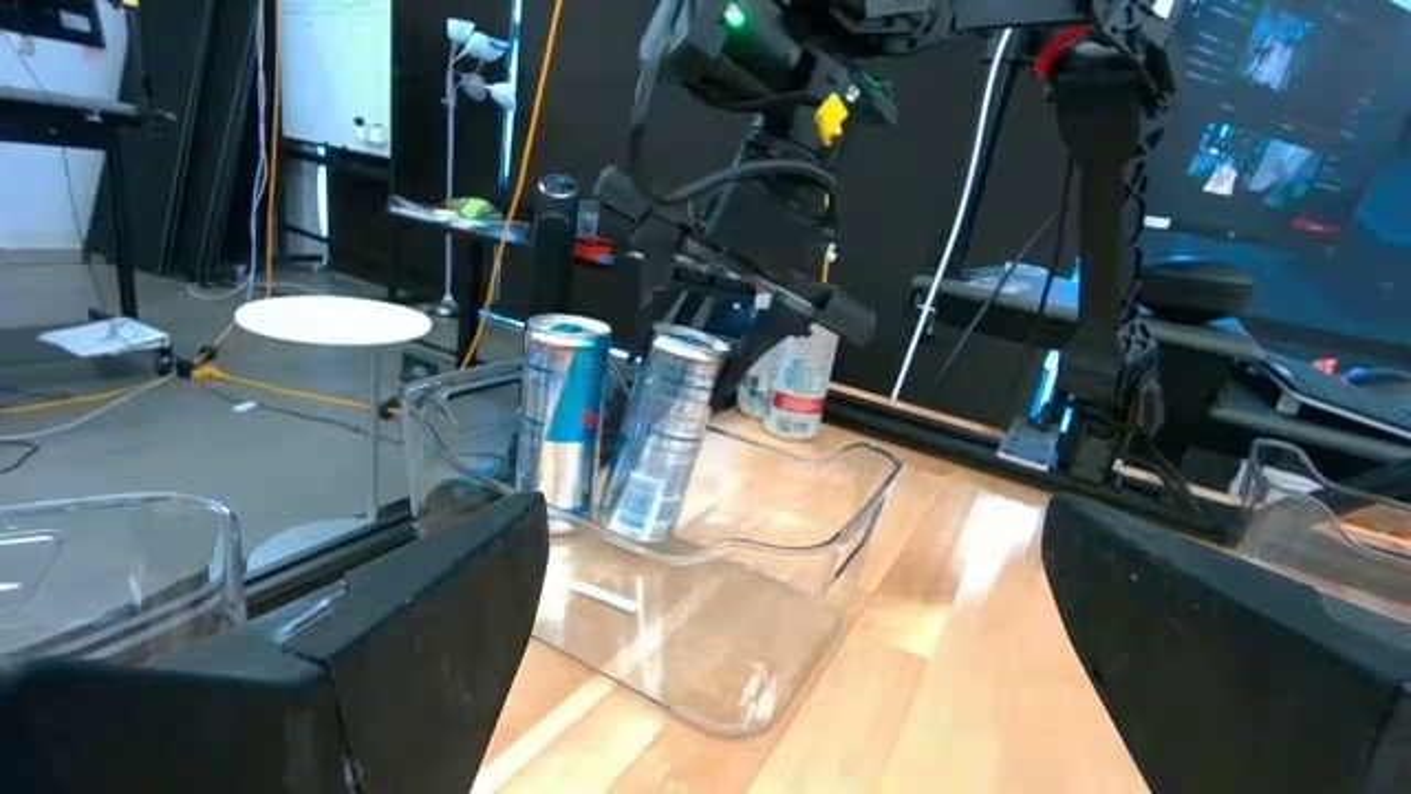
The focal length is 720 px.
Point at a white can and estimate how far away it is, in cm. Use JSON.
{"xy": [801, 422], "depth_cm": 69.8}
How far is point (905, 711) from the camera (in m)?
0.37
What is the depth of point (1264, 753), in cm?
6.7
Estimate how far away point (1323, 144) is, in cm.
106.4
